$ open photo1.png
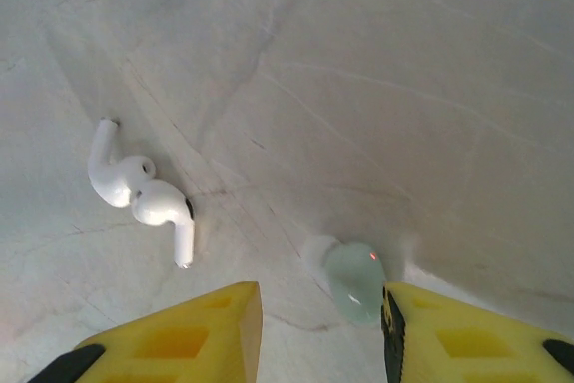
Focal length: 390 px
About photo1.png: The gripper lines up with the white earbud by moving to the left.
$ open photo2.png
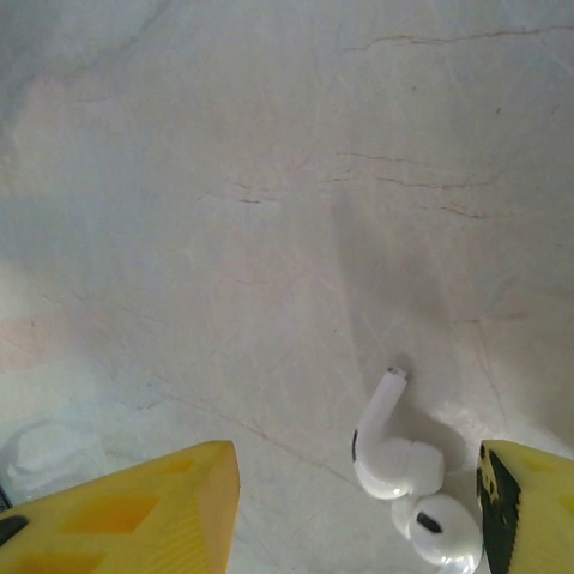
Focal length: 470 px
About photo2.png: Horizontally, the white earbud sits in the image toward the right.
